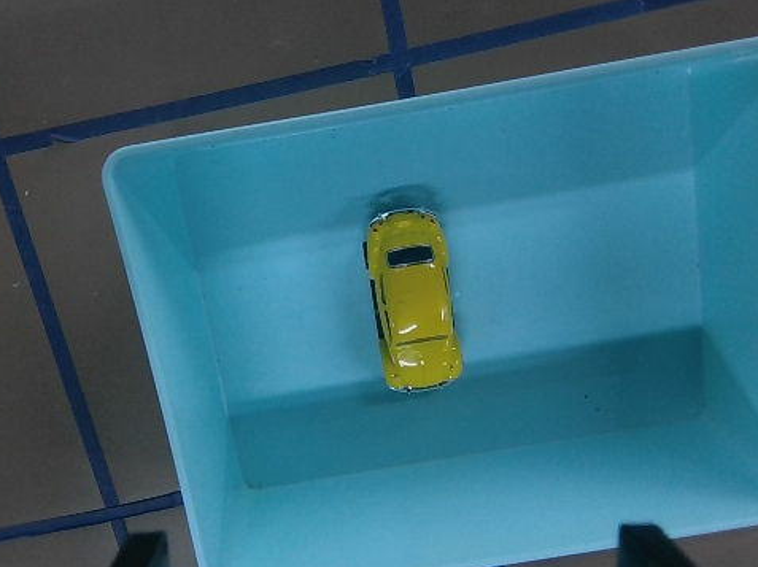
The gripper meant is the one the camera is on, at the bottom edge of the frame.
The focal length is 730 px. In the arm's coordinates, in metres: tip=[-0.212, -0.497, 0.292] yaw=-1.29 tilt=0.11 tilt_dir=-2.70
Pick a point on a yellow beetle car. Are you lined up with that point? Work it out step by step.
Yellow beetle car: at (406, 245)
Spot straight below the gripper: (346, 279)
Error right in the picture: about 0.033 m
Error up in the picture: about 0.024 m
Picture right, in the arm's axes = (cos(yaw), sin(yaw)) = (cos(-1.29), sin(-1.29)) = (0.277, -0.961)
Picture up, in the arm's axes = (-sin(yaw), cos(yaw)) = (0.961, 0.277)
Move = error right * picture right + error up * picture up = 0.033 * (0.277, -0.961) + 0.024 * (0.961, 0.277) = (0.032, -0.025) m
Target = tip + move = (-0.212, -0.497) + (0.032, -0.025) = (-0.180, -0.522) m
Length of the move = sqrt(0.032^2 + (-0.025)^2) = 0.041 m
Lined up (within 0.02 m)? 0.041 >= 0.02, so no
